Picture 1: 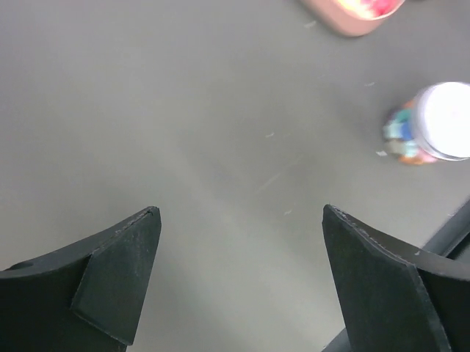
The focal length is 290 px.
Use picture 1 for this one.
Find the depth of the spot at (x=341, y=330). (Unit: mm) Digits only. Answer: 325
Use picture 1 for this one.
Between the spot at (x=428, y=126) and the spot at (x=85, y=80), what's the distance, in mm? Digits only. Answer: 377
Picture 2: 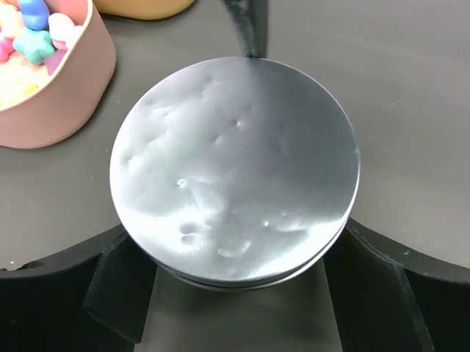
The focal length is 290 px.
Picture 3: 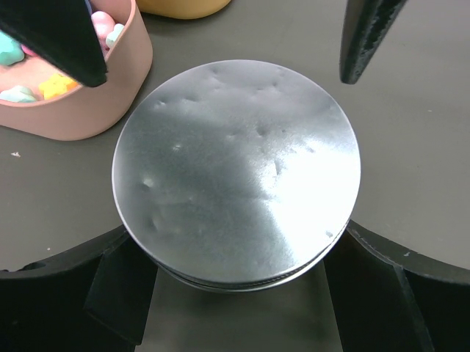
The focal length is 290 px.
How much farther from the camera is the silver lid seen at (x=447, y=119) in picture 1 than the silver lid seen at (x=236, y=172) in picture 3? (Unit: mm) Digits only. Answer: 204
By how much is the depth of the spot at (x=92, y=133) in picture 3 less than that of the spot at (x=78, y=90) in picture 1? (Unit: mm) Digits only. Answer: 152
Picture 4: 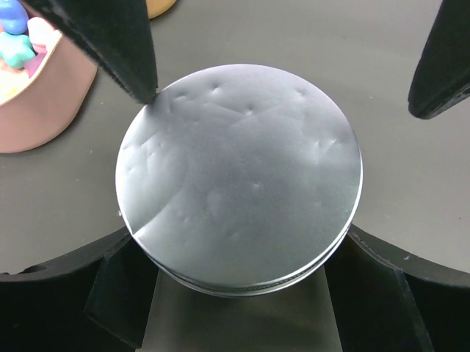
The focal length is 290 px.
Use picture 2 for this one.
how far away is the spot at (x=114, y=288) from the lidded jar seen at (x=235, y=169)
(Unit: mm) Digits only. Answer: 54
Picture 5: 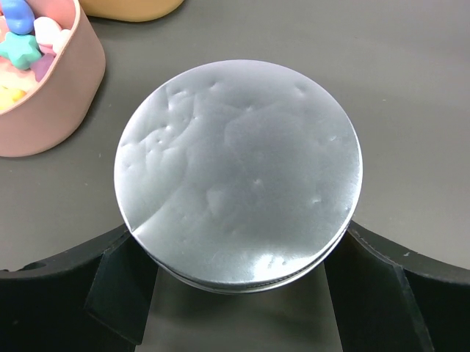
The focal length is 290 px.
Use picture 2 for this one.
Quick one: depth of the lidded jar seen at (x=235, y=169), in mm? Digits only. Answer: 90
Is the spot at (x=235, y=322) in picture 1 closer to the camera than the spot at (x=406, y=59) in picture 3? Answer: no
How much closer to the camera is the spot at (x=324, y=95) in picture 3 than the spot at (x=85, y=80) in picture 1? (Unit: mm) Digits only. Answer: 226
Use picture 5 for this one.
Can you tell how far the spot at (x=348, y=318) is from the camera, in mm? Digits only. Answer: 105
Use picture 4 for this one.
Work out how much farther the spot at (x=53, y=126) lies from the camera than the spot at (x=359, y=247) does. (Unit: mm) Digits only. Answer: 74
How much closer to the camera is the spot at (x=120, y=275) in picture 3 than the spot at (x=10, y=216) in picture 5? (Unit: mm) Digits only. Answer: 60
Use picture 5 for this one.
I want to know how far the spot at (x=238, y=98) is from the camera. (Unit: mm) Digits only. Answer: 100
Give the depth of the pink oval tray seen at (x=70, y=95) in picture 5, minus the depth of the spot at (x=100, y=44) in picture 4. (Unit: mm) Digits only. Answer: 81
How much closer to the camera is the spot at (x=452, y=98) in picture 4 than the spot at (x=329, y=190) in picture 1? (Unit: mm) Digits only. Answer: 264
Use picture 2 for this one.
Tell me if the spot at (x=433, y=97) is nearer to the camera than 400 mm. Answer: yes
